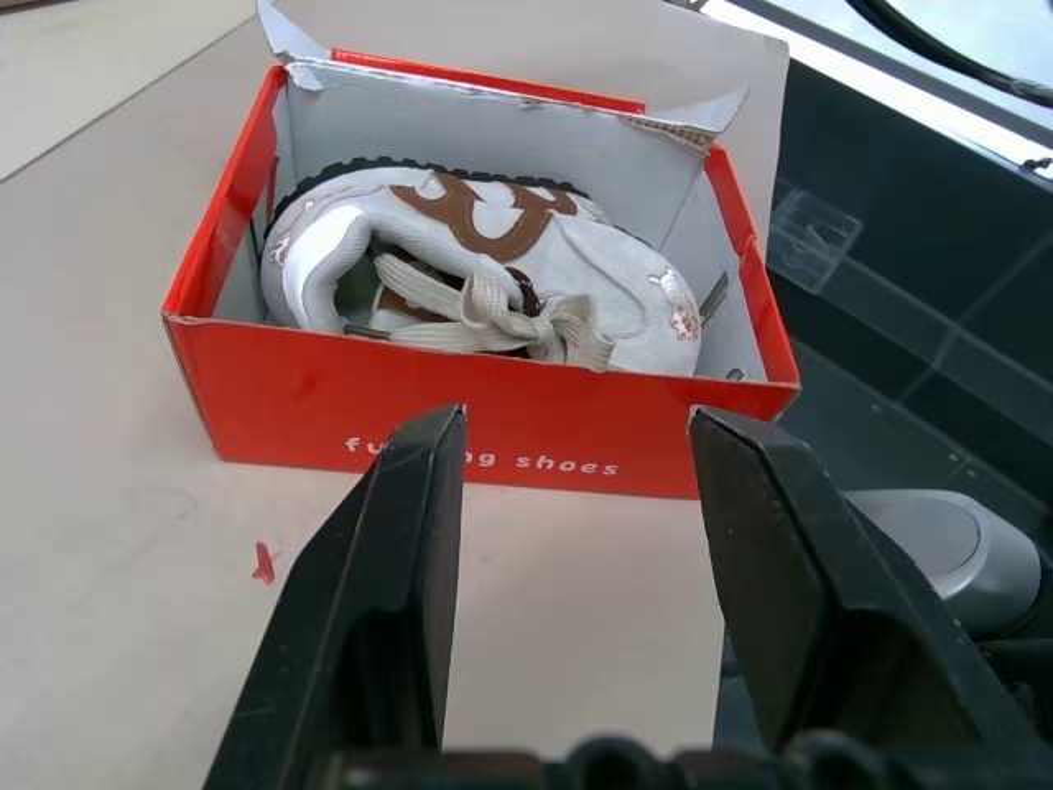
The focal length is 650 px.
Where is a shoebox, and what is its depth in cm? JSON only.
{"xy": [269, 382], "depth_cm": 20.5}
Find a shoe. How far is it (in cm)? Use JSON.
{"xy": [487, 264], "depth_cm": 21.8}
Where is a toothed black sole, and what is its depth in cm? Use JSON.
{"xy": [356, 165], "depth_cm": 26.2}
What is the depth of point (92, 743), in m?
0.183
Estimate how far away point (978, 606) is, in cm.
32.9
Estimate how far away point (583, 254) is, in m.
0.242
